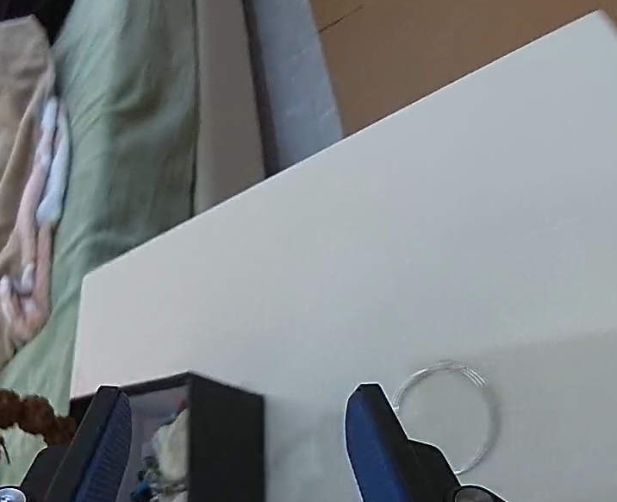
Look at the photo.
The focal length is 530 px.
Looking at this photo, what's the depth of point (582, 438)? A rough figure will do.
7 inches.
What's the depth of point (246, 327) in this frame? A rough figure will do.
12 inches.
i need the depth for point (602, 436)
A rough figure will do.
7 inches.
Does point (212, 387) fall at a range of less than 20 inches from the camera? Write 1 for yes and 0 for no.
1
